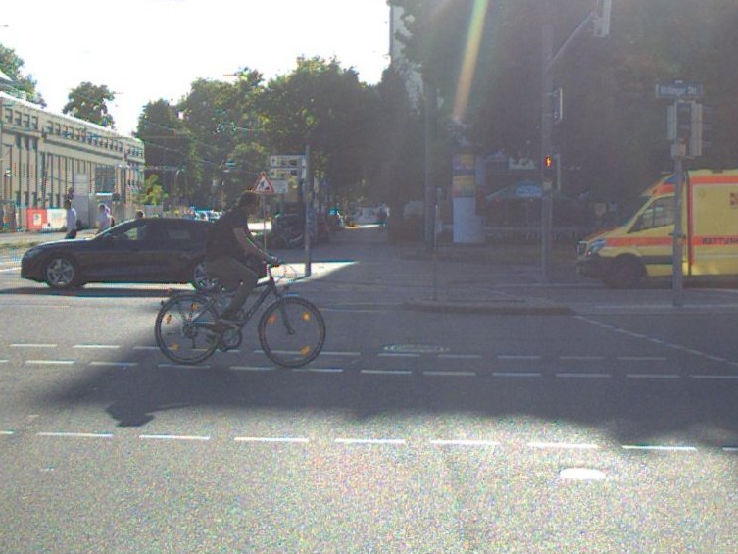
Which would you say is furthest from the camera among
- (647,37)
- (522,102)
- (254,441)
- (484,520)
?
(522,102)

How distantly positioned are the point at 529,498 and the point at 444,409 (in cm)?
408

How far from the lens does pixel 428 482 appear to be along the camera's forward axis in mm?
9553

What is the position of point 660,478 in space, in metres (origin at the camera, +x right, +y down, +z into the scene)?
(1.84, 1.21, 9.96)

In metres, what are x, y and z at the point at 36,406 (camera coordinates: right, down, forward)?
(-2.70, 0.99, 12.99)

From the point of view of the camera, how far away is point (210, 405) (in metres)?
13.3

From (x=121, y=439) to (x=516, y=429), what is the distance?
2.95 meters

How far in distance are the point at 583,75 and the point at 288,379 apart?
30142 millimetres

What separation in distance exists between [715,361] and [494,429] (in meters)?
6.28

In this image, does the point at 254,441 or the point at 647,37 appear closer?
the point at 254,441

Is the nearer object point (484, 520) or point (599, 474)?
point (484, 520)

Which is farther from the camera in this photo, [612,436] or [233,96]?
[233,96]

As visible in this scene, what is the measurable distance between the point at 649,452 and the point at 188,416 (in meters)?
3.69

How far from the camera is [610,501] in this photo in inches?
358

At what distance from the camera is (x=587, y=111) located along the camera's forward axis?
44583mm

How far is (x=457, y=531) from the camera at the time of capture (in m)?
8.08

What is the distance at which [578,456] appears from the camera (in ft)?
35.3

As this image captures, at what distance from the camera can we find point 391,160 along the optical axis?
72990 millimetres

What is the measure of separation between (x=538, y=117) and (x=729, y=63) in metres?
5.61

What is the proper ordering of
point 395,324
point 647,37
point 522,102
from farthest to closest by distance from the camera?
1. point 522,102
2. point 647,37
3. point 395,324

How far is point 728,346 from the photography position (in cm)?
1922

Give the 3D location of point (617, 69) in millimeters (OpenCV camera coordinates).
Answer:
(6931, -5506, 43691)

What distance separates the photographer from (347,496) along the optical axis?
900cm
